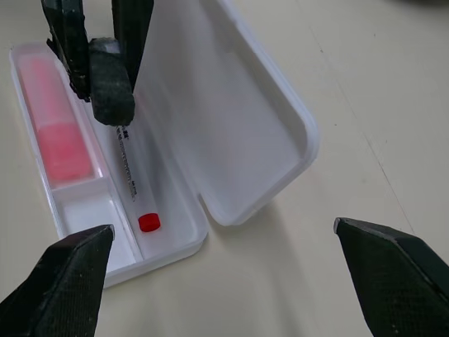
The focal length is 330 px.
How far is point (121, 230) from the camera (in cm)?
20.2
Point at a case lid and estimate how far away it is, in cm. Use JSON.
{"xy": [238, 130], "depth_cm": 18.1}
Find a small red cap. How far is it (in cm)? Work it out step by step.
Pixel: (148, 222)
Edges: (140, 225), (158, 219)
Apparent size = sqrt((158 - 140)**2 + (225 - 219)**2) = 19 px
Physical size ~ 1.2 cm
Distance = focal length * physical size / apparent size = 330 * 1.2 / 19 = 20.8 cm
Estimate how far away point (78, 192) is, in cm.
20.4
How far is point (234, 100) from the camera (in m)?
0.178
